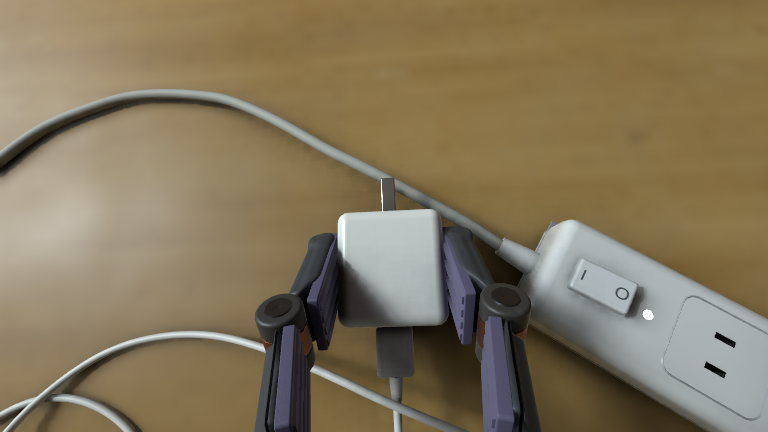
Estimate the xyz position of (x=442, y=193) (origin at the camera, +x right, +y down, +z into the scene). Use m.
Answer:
(0.032, -0.012, 0.175)

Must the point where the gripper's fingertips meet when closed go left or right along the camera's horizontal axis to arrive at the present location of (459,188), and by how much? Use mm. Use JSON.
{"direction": "right", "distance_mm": 39}

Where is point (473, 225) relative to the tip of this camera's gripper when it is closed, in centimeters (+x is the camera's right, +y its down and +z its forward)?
(4.0, -1.8, 1.9)

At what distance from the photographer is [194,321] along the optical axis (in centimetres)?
16.3

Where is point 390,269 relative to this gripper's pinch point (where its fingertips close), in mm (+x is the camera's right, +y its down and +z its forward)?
(-1, -1, -6)

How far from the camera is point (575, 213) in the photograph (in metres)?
0.169

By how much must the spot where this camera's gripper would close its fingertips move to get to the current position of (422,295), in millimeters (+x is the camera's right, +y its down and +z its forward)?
(12, 8, -9)

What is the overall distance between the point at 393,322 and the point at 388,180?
0.061m

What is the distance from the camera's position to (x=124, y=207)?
182 mm

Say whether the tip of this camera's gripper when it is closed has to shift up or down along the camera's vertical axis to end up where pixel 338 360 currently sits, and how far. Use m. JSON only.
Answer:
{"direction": "down", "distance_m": 0.047}

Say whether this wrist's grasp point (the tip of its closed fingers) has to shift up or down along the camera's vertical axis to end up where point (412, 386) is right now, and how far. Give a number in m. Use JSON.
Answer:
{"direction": "down", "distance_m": 0.058}

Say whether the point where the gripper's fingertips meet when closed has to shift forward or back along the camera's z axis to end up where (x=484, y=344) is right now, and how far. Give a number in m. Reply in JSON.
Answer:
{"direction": "back", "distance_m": 0.041}

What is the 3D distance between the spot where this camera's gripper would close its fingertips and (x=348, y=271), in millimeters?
18

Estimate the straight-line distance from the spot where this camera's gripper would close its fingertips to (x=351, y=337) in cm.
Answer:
4.8

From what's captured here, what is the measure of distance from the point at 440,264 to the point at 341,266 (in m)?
0.040

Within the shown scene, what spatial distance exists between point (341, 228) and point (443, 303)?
5.1cm

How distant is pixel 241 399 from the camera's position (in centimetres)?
15.2

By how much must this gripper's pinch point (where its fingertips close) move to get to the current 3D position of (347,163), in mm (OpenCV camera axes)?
(-22, -50, 32)

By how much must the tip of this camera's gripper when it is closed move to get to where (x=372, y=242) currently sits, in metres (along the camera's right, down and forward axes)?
(-0.008, -0.012, -0.003)

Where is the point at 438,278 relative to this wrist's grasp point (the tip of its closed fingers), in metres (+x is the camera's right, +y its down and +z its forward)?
(0.019, 0.002, -0.008)
